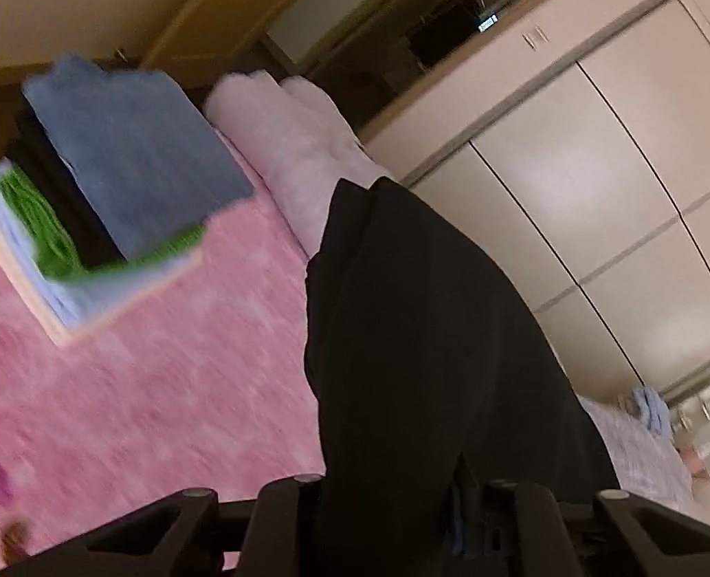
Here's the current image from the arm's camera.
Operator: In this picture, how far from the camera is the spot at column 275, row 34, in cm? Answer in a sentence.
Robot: From where the picture was taken, the spot at column 275, row 34 is about 337.1 cm away.
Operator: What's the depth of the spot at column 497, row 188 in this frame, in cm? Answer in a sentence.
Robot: The spot at column 497, row 188 appears at a camera distance of 232.0 cm.
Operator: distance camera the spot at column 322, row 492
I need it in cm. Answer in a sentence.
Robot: The estimated depth of the spot at column 322, row 492 from the camera is 10.1 cm.
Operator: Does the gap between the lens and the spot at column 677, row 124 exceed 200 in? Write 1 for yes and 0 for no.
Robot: 0
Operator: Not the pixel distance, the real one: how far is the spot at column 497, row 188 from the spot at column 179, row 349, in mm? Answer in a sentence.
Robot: The distance of the spot at column 497, row 188 from the spot at column 179, row 349 is about 1922 mm.
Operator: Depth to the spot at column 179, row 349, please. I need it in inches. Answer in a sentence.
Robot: The distance between the lens and the spot at column 179, row 349 is 28.4 in.
